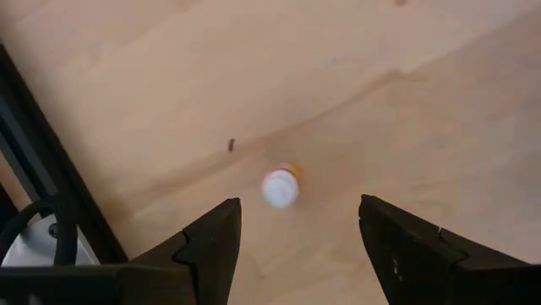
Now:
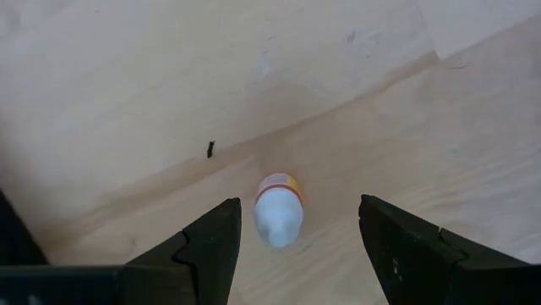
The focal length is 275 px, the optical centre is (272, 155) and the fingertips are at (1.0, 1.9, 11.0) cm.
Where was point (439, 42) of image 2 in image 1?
[401, 60]
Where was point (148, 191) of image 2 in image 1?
[184, 177]
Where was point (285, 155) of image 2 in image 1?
[288, 148]
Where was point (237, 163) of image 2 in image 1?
[252, 155]
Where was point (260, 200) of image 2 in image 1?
[269, 182]
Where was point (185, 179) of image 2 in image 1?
[212, 167]
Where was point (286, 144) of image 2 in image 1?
[289, 140]
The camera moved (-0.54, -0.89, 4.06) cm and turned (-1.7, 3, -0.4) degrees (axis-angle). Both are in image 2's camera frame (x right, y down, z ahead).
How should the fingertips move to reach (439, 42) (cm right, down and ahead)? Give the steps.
Match in image 1: (401, 60)
Lens distortion: small
With the camera's turn undone = (401, 60) rotated by (1.7, -3, 0.4) degrees = (386, 54)
Disparity in x = 386 - 439 = -53 px
Pixels from centre = 386 - 272 = 114 px
Depth = (focal length · move right - pixels from centre · move ahead) / disparity = (275 · (-0.54) - 114 · 4.06) / (-53) = (-148.5 - 462.84) / (-53) = -611.34 / (-53) = 11.5 cm
Right of the camera = (x - centre x) · depth / focal length = (439 - 272) · 11.5 / 275 = 7.0 cm
Down from the camera = (y - centre y) · depth / focal length = (42 - 155) · 11.5 / 275 = -4.7 cm
Offset = (right, down, depth) - fingertips = (7.0, -4.7, 11.5) - (1.0, 1.9, 11.0) = (6.0, -6.6, 0.5) cm
If I closed now, would that point be between the fingertips? no
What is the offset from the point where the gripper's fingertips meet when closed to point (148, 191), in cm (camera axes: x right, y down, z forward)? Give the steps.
Match in image 1: (184, 177)
Lens distortion: small
With the camera's turn undone = (184, 177) rotated by (1.7, -3, 0.4) degrees = (168, 168)
Disparity in y = 168 - 191 = -23 px
Pixels from centre = 168 - 155 = 13 px
Depth = (focal length · move down - pixels from centre · move ahead) / disparity = (275 · (-0.89) - 13 · 4.06) / (-23) = (-244.75 - 52.78) / (-23) = -297.53 / (-23) = 12.9 cm
Right of the camera = (x - centre x) · depth / focal length = (148 - 272) · 12.9 / 275 = -5.8 cm
Down from the camera = (y - centre y) · depth / focal length = (191 - 155) · 12.9 / 275 = 1.7 cm
Offset = (right, down, depth) - fingertips = (-5.8, 1.7, 12.9) - (1.0, 1.9, 11.0) = (-6.8, -0.2, 1.9) cm
If I closed now, would that point be between the fingertips? no
